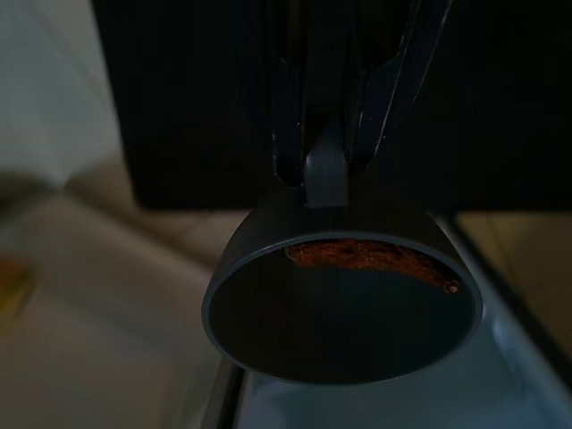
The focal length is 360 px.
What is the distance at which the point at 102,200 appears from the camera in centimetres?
82.6

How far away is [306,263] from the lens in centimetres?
13.5

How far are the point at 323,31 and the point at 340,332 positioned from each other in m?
0.133

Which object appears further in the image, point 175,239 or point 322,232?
point 175,239

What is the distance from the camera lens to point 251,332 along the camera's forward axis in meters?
0.147

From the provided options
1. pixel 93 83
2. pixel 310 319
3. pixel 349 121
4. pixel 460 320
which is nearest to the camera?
pixel 349 121

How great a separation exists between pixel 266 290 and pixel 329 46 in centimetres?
11.6

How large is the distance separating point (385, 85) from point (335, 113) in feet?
0.052

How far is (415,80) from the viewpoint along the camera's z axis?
68 mm

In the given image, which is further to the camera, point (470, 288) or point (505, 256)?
point (505, 256)

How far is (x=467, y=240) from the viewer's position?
0.749 m

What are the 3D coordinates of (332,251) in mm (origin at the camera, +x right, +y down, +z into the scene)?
(18, 11, 130)

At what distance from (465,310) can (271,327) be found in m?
0.080

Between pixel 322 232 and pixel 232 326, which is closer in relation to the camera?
pixel 322 232

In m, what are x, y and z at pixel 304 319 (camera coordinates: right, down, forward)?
(0.010, 0.047, 0.168)

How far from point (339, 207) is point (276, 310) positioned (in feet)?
0.294

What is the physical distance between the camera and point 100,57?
65.7 centimetres

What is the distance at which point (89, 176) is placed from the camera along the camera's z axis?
0.803 metres

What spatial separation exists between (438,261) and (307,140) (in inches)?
2.41

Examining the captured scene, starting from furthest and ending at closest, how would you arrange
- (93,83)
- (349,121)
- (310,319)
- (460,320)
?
(93,83)
(310,319)
(460,320)
(349,121)

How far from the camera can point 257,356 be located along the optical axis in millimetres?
143

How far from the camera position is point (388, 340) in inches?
5.93

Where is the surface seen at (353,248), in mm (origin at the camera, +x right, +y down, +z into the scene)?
(25, 10, 126)
